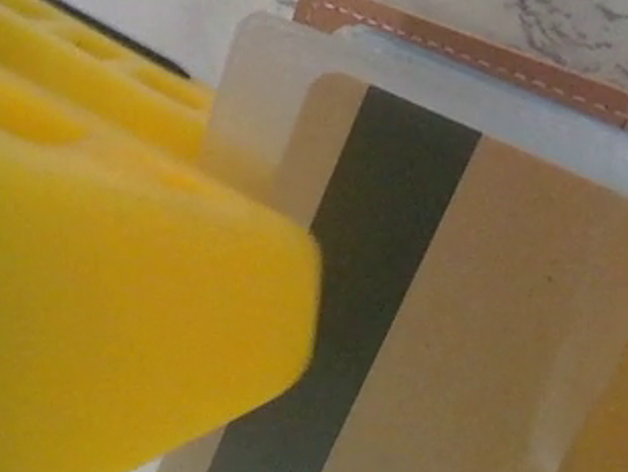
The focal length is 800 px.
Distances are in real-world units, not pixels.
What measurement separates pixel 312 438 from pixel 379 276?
2.2cm

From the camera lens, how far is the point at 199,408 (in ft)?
0.21

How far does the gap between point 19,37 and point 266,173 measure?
3.4 centimetres

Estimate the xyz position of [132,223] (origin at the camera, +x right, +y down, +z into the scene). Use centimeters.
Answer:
(-1.3, -0.1, 5.7)

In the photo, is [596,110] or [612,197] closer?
[612,197]

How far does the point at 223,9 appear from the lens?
15.7 centimetres

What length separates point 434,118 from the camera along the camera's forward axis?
85mm

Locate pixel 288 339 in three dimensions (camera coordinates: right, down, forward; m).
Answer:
(-0.002, 0.009, 0.071)

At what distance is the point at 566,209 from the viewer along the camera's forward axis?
8.3cm

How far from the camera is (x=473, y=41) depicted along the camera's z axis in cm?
11.7

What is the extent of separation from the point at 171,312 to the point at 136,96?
0.134 feet

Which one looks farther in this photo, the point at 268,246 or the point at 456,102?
the point at 456,102

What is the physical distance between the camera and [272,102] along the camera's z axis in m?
0.09

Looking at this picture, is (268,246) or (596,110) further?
(596,110)

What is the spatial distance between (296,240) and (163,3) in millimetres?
116

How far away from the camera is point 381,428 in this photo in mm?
93

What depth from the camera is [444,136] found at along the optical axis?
0.277 ft
